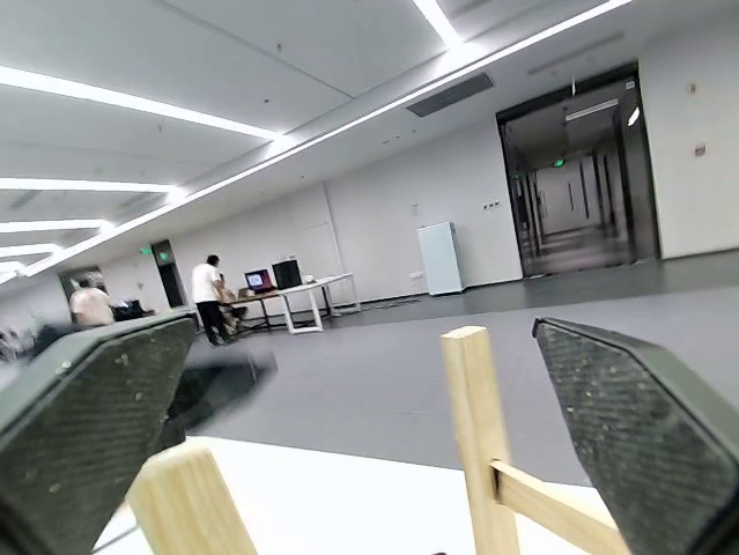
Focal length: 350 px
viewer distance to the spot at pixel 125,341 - 0.073 meters.
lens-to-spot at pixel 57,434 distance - 0.061 meters.
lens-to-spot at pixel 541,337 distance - 0.098 meters.
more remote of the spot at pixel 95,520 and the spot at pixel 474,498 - The spot at pixel 474,498.
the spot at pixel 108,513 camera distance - 0.070 meters.
